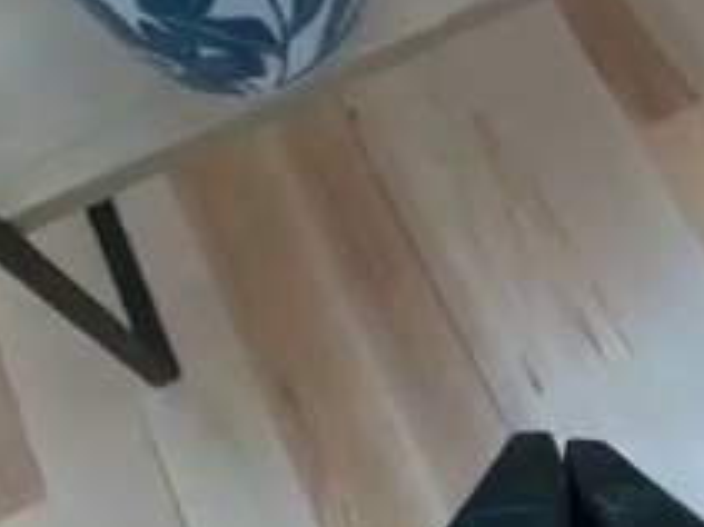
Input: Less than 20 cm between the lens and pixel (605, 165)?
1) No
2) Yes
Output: 1
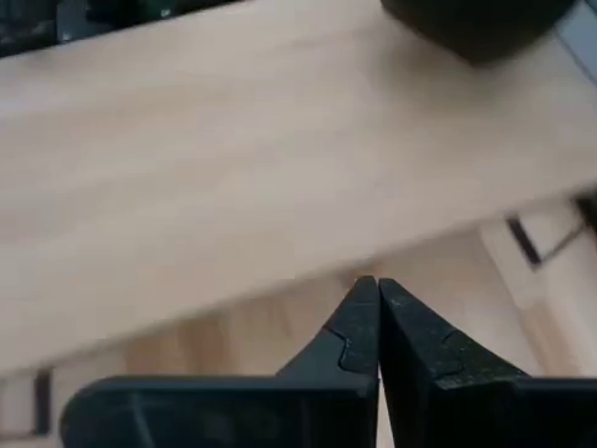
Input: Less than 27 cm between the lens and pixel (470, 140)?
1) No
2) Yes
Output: 2
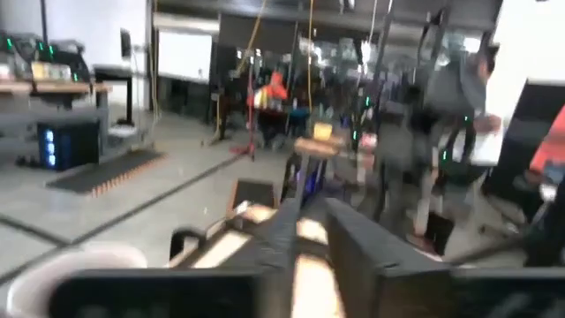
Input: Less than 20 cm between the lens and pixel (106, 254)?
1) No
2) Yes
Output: 1
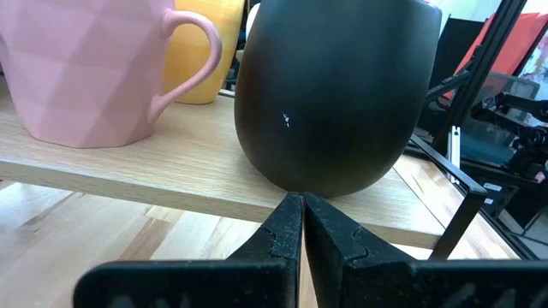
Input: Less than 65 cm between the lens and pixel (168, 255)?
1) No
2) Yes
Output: 2
